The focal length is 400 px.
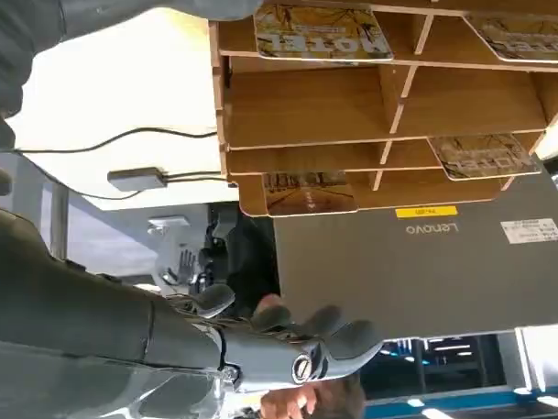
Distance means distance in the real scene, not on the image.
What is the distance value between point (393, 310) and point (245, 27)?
298mm

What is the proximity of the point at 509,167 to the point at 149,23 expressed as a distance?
0.816 ft

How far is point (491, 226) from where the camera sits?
0.43 meters

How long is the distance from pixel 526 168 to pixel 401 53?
3.61 inches

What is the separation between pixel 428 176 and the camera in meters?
0.28

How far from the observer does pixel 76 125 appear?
0.40m

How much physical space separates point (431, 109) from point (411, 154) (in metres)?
0.03

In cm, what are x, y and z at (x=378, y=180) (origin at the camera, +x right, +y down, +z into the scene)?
(6.5, -1.9, 25.9)

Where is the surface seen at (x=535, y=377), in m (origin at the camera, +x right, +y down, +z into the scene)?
(3.131, 2.049, 4.747)

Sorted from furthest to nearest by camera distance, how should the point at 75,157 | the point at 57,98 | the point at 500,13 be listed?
1. the point at 75,157
2. the point at 57,98
3. the point at 500,13

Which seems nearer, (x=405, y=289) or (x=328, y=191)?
(x=328, y=191)

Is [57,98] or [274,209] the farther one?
[57,98]

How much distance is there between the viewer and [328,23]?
6.39 inches

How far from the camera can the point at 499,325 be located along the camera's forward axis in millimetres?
372

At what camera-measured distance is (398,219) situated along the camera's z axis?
17.38 inches

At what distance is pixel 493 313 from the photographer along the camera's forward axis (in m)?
0.38

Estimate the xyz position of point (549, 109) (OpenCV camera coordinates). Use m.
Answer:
(0.157, -0.058, 0.229)

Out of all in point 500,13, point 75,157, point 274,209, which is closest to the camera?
point 500,13

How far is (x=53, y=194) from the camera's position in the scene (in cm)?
194.2

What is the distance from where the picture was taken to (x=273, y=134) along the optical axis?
22.9cm

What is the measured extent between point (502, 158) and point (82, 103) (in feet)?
1.13

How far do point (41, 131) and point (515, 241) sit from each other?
1.677 feet

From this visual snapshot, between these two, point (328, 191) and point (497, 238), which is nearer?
point (328, 191)
